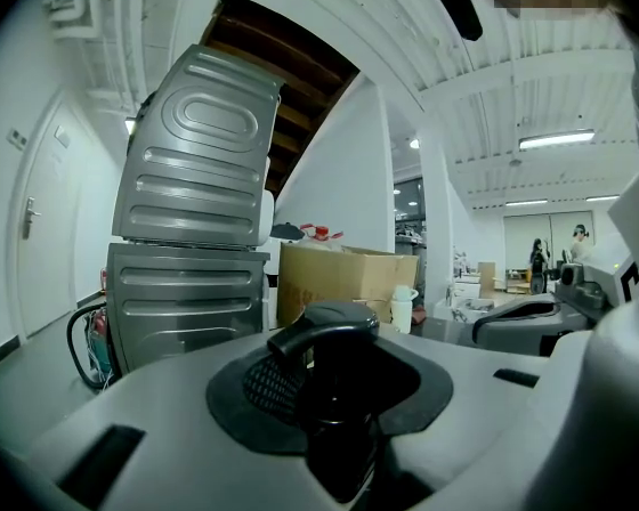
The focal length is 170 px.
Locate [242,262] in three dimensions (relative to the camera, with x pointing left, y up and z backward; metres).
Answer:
(0.266, -0.028, -0.568)

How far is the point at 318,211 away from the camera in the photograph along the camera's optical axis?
5.472 ft

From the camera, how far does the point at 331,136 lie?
155.6 cm

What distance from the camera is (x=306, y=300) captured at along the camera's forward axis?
0.757 metres

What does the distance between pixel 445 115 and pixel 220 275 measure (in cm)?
280.5

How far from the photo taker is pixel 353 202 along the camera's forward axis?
52.37 inches

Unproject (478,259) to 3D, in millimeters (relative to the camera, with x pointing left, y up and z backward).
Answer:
(-5500, -223, -4672)

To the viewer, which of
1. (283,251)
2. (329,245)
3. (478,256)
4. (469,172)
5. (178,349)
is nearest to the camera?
(178,349)

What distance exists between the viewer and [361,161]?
126.3 centimetres

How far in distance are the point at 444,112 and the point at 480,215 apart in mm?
5317

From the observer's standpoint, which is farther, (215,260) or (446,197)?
(446,197)

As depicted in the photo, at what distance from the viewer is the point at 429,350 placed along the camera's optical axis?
0.201ft

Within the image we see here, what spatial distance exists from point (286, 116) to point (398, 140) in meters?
3.340

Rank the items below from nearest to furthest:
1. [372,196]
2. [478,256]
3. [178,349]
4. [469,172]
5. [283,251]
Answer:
[178,349], [283,251], [372,196], [469,172], [478,256]

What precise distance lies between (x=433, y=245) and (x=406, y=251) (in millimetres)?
371

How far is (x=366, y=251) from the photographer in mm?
1136

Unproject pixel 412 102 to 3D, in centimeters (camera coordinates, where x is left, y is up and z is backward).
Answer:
(-92.9, 152.6, -120.9)

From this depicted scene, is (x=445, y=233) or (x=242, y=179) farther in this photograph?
(x=445, y=233)

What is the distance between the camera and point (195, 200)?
0.459m

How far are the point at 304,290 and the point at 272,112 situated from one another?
2.650 feet

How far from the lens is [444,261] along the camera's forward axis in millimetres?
1478

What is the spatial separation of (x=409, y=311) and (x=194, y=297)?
75.5 cm
